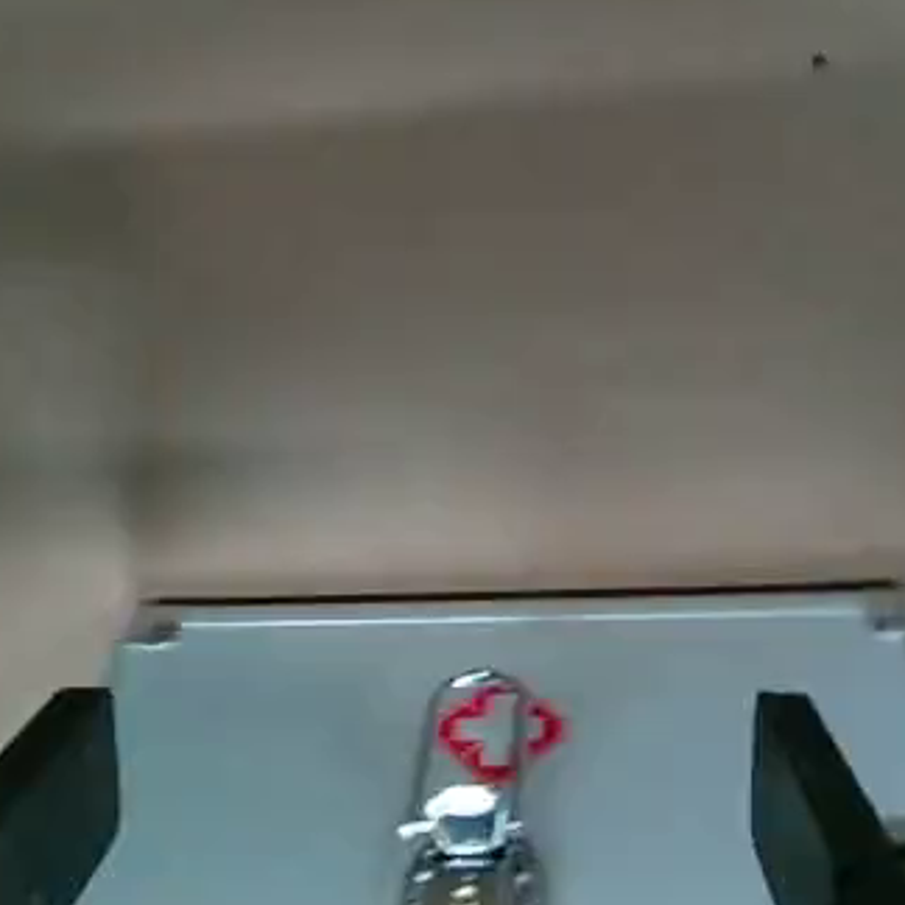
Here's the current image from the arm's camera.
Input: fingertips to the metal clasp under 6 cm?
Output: No
